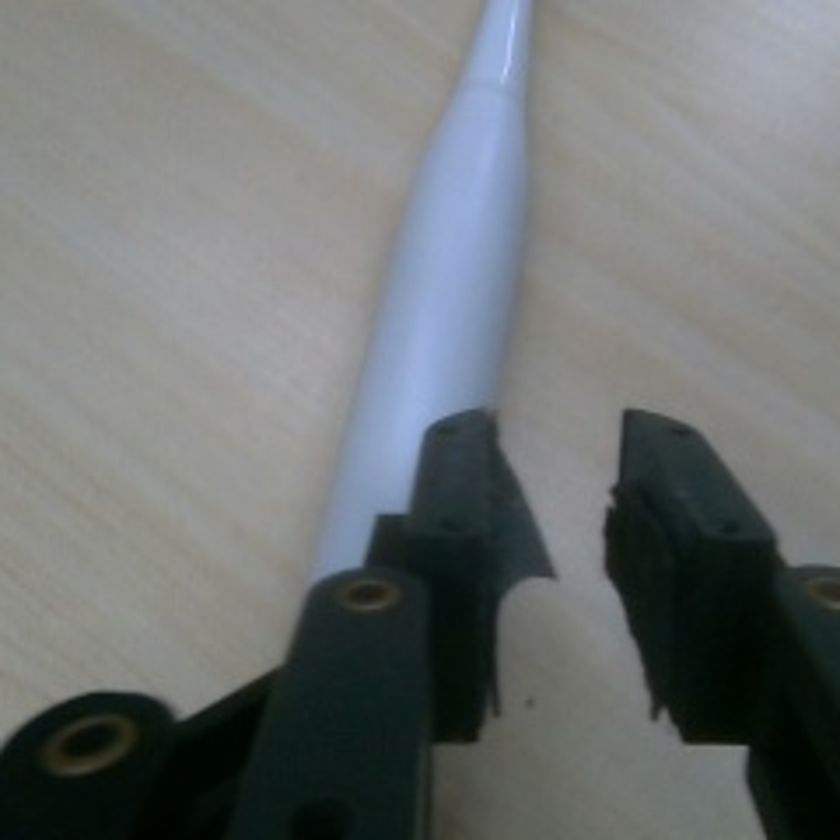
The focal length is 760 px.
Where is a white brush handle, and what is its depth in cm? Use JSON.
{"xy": [442, 323], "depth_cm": 14.4}
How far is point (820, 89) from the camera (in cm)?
19.4
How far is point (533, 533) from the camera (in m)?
0.148
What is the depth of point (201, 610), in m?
0.139
